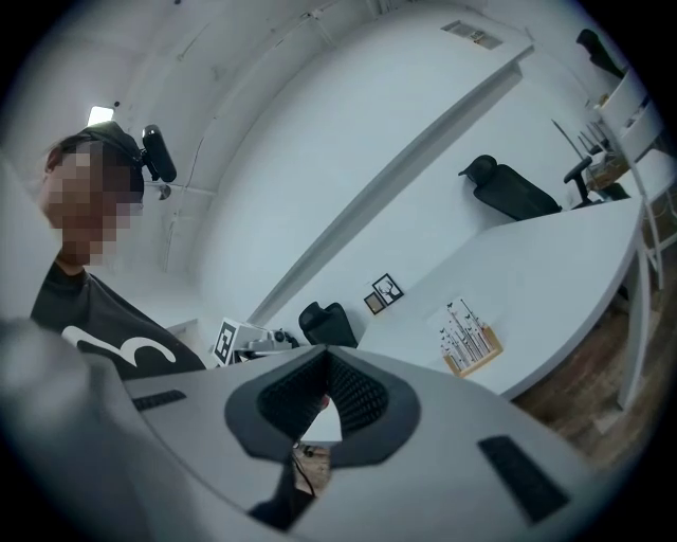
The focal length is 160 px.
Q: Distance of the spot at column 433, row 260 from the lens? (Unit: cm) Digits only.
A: 95.4
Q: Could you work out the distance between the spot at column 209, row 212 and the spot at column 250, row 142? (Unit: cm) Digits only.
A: 102.2
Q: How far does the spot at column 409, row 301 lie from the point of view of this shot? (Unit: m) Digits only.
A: 0.812
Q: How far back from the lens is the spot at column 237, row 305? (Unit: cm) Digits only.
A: 164.5
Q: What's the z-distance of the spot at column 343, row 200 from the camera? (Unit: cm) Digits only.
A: 101.1
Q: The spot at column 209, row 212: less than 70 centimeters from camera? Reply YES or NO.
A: NO.
